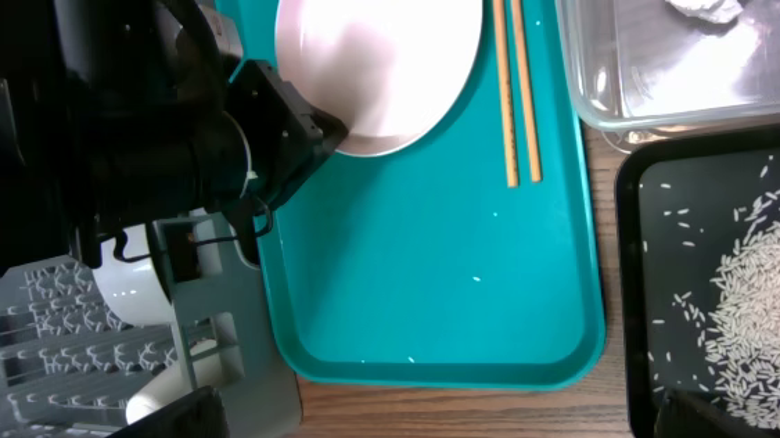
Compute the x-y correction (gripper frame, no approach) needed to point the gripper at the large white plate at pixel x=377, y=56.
5.1 cm left and 6.2 cm up.
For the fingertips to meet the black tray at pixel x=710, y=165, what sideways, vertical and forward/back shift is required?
15.8 cm right, 0.6 cm up and 18.9 cm forward.
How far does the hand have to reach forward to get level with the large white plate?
~31.2 cm.
